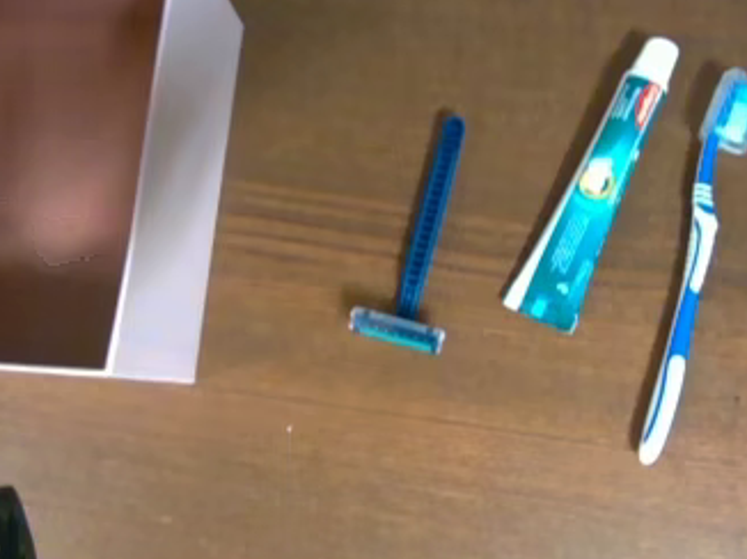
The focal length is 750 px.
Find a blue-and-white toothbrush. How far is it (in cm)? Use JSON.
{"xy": [741, 99], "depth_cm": 35.2}
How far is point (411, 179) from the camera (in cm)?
37.3
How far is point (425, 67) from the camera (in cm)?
38.5
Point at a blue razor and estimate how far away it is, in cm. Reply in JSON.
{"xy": [399, 328], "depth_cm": 34.2}
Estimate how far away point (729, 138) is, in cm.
34.9
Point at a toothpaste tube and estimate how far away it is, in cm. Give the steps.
Location: (546, 292)
Endpoints: (536, 319), (657, 37)
Span in pixels = √((657 − 536)² + (319 − 37)²) = 307 px
Physical span ≈ 14.8 cm
Depth = focal length × physical span ÷ span in pixels = 750 × 14.8 ÷ 307 = 36.2 cm
